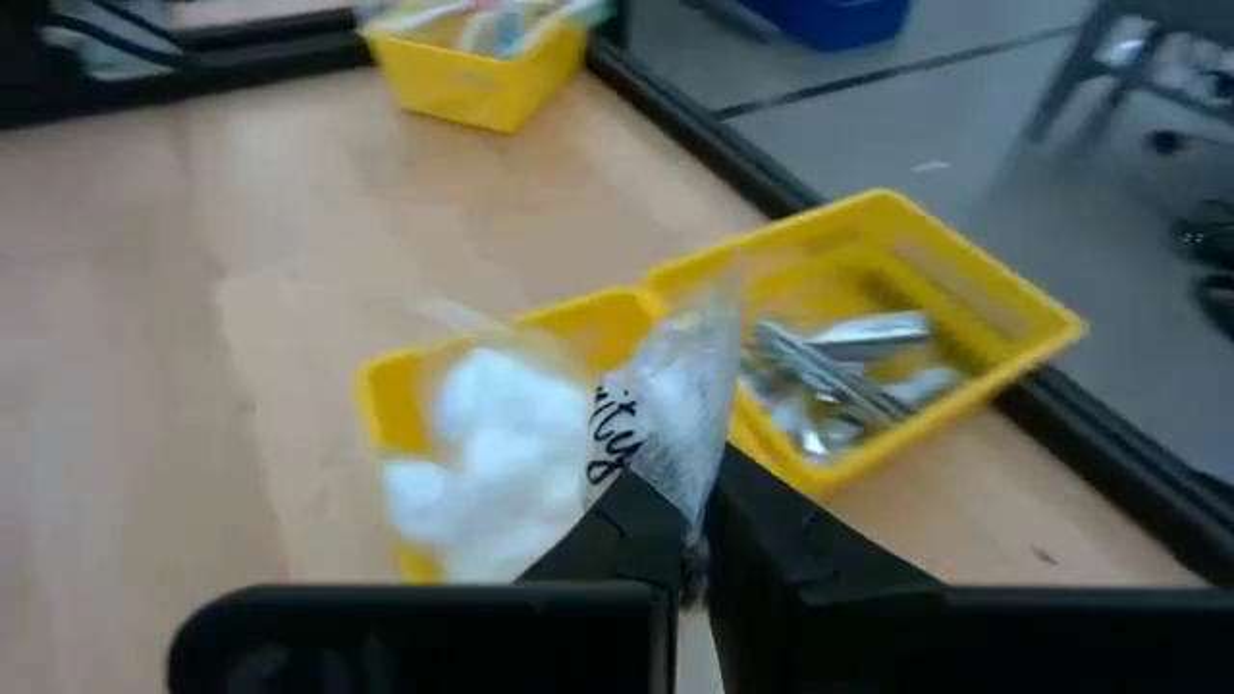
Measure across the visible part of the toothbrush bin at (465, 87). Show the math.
Real span ~ 13.0 cm
Opposite edges: (388, 82), (567, 77)
Span in pixels = sqrt((567 - 388)**2 + (82 - 77)**2) = 179 px
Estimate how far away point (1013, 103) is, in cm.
245.5
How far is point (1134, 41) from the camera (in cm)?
220.3
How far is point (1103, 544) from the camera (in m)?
0.250
